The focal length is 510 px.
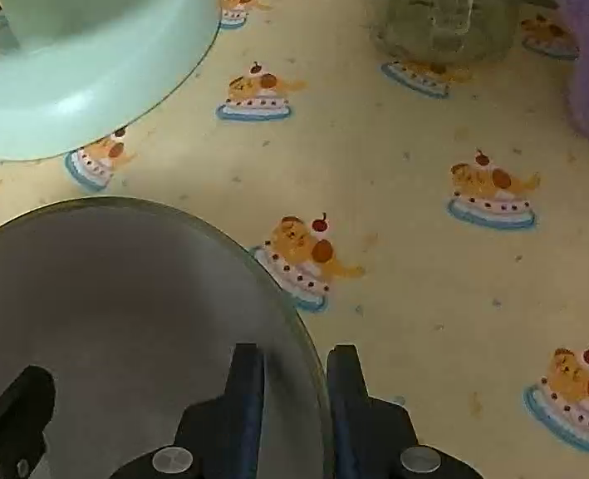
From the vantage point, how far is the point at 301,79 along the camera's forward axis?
0.239m

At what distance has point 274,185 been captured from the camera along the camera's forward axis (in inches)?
8.31

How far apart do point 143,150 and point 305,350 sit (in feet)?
0.513

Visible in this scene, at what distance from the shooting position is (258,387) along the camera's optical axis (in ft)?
0.337

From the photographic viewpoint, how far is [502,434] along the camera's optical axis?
154mm

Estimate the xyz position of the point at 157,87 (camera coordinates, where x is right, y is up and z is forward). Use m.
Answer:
(-0.068, 0.076, 0.242)

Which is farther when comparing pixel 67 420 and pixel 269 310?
pixel 67 420

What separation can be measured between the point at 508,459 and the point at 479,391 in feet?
0.087

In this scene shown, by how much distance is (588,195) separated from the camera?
19.3cm

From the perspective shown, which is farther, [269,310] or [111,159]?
[111,159]

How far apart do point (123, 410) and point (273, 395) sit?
0.207 feet

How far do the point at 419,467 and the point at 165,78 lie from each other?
222 millimetres

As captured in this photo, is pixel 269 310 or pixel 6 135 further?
pixel 6 135

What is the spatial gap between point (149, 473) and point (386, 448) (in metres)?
0.040

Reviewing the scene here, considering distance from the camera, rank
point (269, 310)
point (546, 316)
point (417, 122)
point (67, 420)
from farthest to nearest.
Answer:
1. point (417, 122)
2. point (546, 316)
3. point (67, 420)
4. point (269, 310)

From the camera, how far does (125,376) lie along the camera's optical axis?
0.500 ft

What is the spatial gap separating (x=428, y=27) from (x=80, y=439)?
0.696 feet

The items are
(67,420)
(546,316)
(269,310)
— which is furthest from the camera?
(546,316)

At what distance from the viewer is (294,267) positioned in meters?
0.192

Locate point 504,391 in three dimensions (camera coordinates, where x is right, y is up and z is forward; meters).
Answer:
(0.073, -0.053, 0.161)

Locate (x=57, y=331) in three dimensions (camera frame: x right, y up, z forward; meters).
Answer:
(-0.075, -0.029, 0.148)

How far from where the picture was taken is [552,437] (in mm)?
151

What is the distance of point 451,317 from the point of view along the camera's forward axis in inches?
6.95
